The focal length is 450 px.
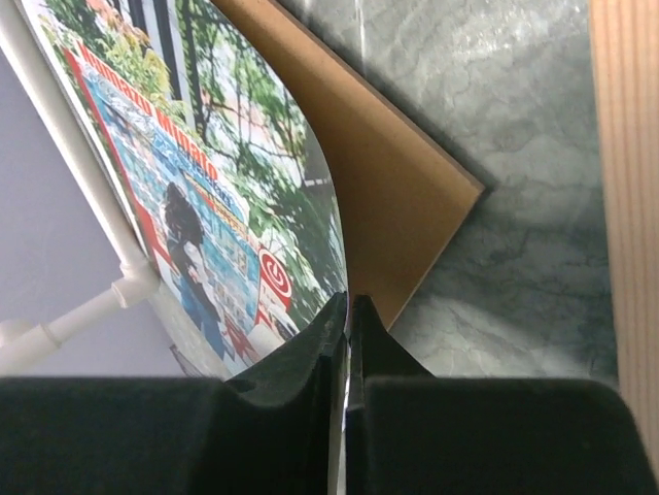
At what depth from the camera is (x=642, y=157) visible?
0.072 metres

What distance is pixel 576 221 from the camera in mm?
88

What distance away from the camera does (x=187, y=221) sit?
0.301 m

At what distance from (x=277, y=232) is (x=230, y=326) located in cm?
18.9

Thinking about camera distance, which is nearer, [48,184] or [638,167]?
[638,167]

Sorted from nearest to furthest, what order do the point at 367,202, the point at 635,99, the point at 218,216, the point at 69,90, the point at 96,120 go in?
the point at 635,99 < the point at 367,202 < the point at 218,216 < the point at 96,120 < the point at 69,90

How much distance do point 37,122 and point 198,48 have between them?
66.1 centimetres

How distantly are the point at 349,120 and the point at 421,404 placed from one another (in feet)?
0.344

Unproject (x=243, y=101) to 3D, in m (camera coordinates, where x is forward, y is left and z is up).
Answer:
(0.161, 0.030, 0.052)

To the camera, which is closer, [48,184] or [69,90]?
[69,90]

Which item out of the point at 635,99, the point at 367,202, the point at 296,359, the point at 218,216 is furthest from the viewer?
the point at 218,216

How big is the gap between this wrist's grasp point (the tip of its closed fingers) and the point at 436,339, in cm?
3.3

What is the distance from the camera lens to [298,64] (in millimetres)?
131

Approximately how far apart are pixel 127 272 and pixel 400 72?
0.489 meters

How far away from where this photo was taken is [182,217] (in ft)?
1.010

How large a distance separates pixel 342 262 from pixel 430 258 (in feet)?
0.142

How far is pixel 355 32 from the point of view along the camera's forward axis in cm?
11.1

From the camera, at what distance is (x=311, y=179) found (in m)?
0.152

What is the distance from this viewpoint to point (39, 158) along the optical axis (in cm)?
70.0

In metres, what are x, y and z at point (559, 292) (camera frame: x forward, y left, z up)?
(0.101, -0.054, -0.011)

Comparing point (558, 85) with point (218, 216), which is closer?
point (558, 85)

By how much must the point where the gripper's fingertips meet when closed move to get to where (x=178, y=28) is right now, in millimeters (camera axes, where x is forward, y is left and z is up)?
(20, 63, 99)

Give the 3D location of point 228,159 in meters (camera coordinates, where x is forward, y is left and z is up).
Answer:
(0.198, 0.044, 0.038)

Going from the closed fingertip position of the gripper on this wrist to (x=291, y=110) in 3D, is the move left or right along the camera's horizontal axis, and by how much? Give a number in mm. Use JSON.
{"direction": "left", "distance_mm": 19}

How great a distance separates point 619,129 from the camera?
73 millimetres

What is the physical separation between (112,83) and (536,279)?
0.842ft

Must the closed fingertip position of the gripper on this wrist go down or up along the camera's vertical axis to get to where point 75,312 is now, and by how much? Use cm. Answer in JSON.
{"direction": "down", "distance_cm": 5.3}
